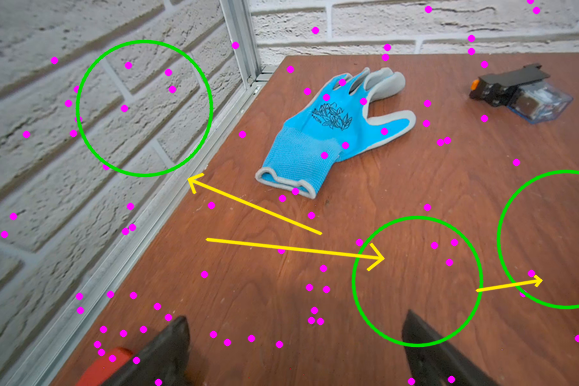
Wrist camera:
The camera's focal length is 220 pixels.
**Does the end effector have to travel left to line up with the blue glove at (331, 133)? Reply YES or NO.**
NO

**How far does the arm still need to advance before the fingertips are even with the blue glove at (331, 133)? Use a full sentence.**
The forward distance from the fingertips along the tool axis to the blue glove at (331, 133) is 17.8 cm.

